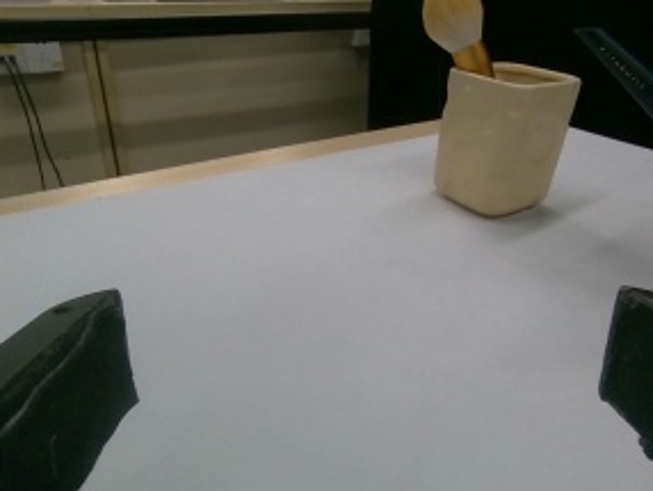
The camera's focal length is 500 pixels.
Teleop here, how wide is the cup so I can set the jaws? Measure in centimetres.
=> 9.7
